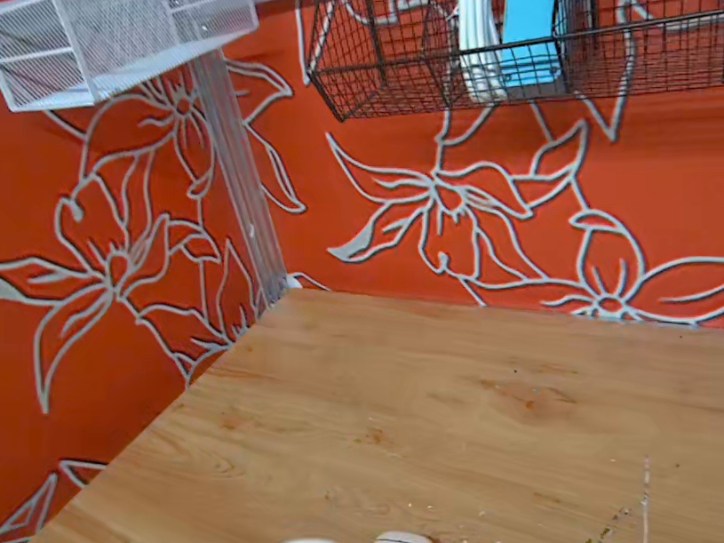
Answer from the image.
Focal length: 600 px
range to the spot at (664,412): 22 in
lens-to-spot at (366,19) distance: 28 in
the spot at (722,171) vs the spot at (178,379) farther: the spot at (178,379)
distance from camera to the spot at (487,10): 21 in
camera depth of the spot at (118,277): 29 in
the spot at (178,379) ↔ the spot at (117,142) distance: 12 in
depth to the spot at (117,142): 29 in
